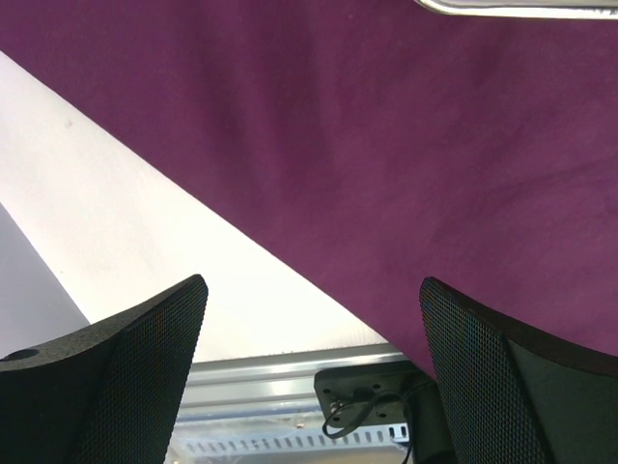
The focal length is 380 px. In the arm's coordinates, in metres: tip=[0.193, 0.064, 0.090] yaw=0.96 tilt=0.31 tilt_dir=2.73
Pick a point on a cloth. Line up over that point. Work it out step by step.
Cloth: at (389, 142)
Going straight down, the gripper lands at: (323, 192)
Error right in the image ≈ 0.036 m
Error up in the image ≈ 0.031 m
Image right, in the arm's axes = (cos(yaw), sin(yaw)) = (cos(0.96), sin(0.96)) = (0.574, 0.819)
Image up, in the arm's axes = (-sin(yaw), cos(yaw)) = (-0.819, 0.574)
Move = error right × image right + error up × image up = 0.036 × (0.574, 0.819) + 0.031 × (-0.819, 0.574) = (-0.005, 0.047) m
Target = tip + move = (0.193, 0.064) + (-0.005, 0.047) = (0.188, 0.111) m
Length of the move = √((-0.005)² + 0.047²) = 0.047 m
Lined up already (within 0.02 m)? 0.047 ≥ 0.02, so no
